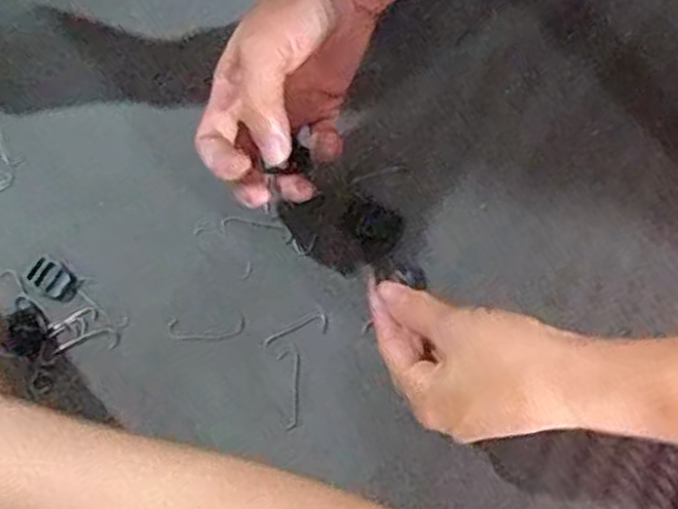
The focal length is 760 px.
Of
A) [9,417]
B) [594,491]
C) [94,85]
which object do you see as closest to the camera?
[9,417]

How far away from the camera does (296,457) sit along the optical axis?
1.432ft

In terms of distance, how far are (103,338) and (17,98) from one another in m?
0.168

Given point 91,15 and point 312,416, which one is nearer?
point 312,416

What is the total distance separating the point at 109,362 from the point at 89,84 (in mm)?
183

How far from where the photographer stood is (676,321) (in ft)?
1.475

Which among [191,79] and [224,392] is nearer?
[224,392]

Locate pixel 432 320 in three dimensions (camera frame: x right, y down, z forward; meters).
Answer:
(0.045, 0.032, 0.366)

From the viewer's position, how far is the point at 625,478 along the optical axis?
0.435 meters

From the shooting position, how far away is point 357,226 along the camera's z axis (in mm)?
472

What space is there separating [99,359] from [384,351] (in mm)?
176

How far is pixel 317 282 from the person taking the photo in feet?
1.507

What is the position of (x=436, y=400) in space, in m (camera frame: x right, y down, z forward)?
(0.046, 0.068, 0.355)

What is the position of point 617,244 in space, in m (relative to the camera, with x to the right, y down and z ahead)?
(0.172, -0.006, 0.471)

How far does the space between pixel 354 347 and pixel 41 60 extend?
273 millimetres

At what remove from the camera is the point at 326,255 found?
1.525 feet

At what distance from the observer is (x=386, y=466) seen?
17.27 inches

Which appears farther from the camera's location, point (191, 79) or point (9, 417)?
point (191, 79)

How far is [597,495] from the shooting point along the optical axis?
0.436 meters

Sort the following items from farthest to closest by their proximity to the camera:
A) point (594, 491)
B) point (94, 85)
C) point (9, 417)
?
1. point (94, 85)
2. point (594, 491)
3. point (9, 417)

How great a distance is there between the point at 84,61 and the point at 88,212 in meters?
0.103

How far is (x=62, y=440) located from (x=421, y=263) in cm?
23.7

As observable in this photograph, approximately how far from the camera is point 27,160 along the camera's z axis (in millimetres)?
476
